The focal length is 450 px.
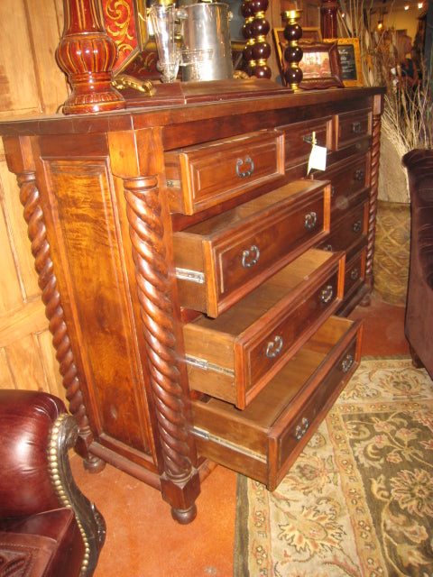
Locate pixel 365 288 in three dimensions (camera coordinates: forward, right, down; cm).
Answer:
(268, 90, 0)

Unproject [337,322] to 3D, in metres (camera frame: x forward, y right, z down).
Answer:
(1.84, 0.50, 0.14)

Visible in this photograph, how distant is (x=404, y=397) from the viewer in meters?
1.98

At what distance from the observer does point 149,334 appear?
1192 millimetres

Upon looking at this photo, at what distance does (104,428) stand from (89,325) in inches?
16.4

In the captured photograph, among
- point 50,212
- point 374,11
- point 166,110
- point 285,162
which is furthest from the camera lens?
point 374,11

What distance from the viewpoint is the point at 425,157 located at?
205 centimetres

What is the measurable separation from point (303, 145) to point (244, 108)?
48 cm

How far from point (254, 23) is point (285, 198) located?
0.94 metres

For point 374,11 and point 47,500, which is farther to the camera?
point 374,11

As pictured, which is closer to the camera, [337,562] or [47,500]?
[47,500]

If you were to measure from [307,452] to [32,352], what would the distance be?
3.53 feet

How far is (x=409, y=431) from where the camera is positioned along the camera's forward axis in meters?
1.78

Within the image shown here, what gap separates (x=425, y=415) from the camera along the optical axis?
1.87 m

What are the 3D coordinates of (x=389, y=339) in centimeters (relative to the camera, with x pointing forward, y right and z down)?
(245, 95, 28)

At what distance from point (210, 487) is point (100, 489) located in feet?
1.31

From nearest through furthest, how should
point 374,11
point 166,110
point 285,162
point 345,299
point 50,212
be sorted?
1. point 166,110
2. point 50,212
3. point 285,162
4. point 345,299
5. point 374,11

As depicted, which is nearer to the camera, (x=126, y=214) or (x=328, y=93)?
(x=126, y=214)

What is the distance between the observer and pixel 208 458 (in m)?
1.44

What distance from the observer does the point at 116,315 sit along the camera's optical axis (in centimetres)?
128

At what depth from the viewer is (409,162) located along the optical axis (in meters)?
2.14

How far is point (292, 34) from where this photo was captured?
6.43ft

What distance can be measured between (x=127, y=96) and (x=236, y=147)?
14.9 inches
